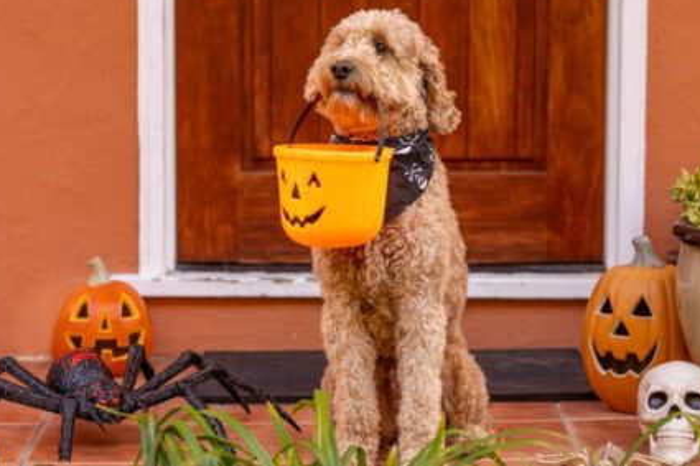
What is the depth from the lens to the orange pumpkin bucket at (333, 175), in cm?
369.5
